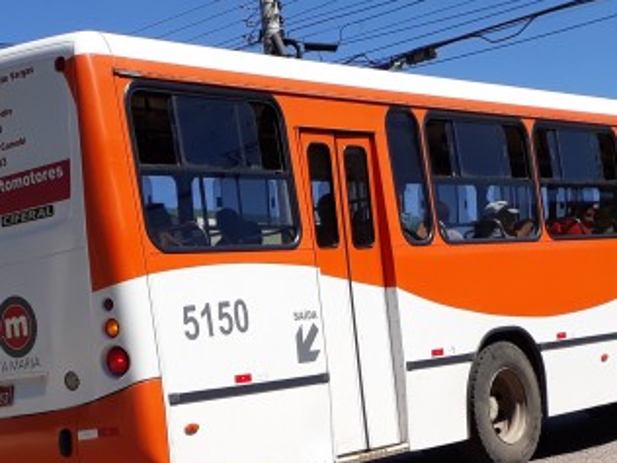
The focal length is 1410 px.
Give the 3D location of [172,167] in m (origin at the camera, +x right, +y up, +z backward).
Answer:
(-0.89, 0.42, -9.24)

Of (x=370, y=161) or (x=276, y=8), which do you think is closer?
(x=370, y=161)

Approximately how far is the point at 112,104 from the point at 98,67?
0.24 meters

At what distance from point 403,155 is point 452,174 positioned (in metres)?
0.63

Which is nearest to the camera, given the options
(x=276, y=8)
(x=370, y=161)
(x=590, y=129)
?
(x=370, y=161)

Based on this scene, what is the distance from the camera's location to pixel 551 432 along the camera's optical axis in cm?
1557

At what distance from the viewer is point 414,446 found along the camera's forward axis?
35.0 ft

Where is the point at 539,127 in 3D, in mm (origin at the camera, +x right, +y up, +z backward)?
(2081, 930, -12667)

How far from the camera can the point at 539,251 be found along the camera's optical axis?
12.3 meters

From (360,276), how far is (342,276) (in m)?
0.21

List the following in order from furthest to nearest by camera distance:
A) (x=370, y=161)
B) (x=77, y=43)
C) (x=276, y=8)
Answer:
(x=276, y=8) > (x=370, y=161) > (x=77, y=43)

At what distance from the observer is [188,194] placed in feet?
30.5

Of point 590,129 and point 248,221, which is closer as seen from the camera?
point 248,221

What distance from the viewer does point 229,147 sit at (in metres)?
9.64

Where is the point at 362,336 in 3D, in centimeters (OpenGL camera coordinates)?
(40, -78, -1035)

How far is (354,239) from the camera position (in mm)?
10496

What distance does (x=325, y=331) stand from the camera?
1003 cm

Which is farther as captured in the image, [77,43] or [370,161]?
[370,161]

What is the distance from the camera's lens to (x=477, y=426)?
11.3 m

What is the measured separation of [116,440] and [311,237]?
7.23 ft

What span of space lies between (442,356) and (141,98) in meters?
3.41

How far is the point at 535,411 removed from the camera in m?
12.0

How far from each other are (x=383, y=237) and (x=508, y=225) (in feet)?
5.93
